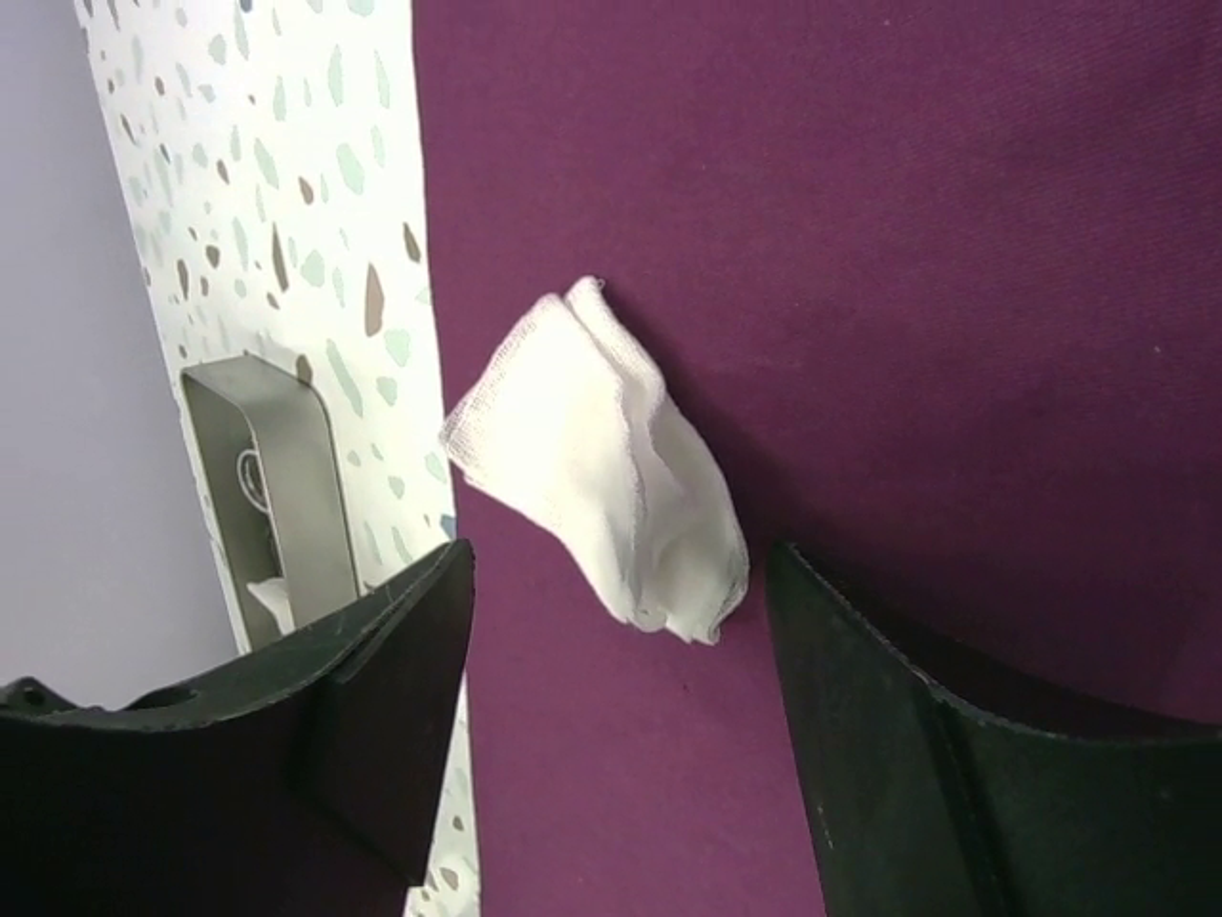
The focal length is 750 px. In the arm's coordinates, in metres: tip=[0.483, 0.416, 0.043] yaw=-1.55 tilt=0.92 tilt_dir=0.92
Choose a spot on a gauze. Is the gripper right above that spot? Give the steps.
Gauze: pixel (602, 467)
Going straight down, the gripper lands at: (621, 559)
Offset right in the picture ≈ -0.009 m
Offset up in the picture ≈ 0.016 m
Picture right, in the arm's axes = (cos(yaw), sin(yaw)) = (cos(-1.55), sin(-1.55)) = (0.021, -1.000)
Picture up, in the arm's axes = (-sin(yaw), cos(yaw)) = (1.000, 0.021)
Move = offset right × picture right + offset up × picture up = -0.009 × (0.021, -1.000) + 0.016 × (1.000, 0.021) = (0.016, 0.009) m
Target = tip + move = (0.483, 0.416) + (0.016, 0.009) = (0.499, 0.425) m
Distance to move = √(0.016² + 0.009²) = 0.018 m
Lined up (within 0.02 m)? 0.018 < 0.02, so yes
